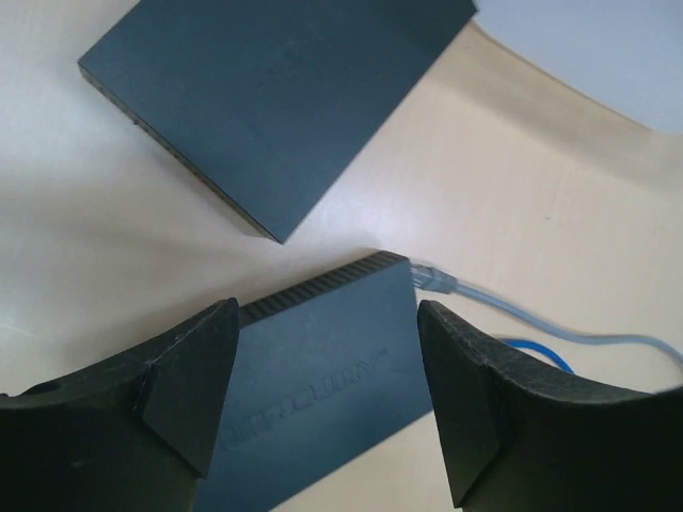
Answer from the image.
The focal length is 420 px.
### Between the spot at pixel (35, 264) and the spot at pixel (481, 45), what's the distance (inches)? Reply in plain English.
Straight-line distance, the spot at pixel (35, 264) to the spot at pixel (481, 45): 10.1 inches.

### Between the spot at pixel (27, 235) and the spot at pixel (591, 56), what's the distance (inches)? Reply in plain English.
Straight-line distance, the spot at pixel (27, 235) to the spot at pixel (591, 56): 11.4 inches.

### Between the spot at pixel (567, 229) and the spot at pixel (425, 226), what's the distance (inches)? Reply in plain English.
Straight-line distance, the spot at pixel (567, 229) to the spot at pixel (425, 226): 5.5 inches.

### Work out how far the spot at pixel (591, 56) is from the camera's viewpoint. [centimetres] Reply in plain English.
In camera coordinates, the spot at pixel (591, 56) has a depth of 23.1 centimetres.

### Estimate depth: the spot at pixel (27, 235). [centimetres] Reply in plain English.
The spot at pixel (27, 235) is at a depth of 16.1 centimetres.

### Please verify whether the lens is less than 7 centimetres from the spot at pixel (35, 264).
Nope

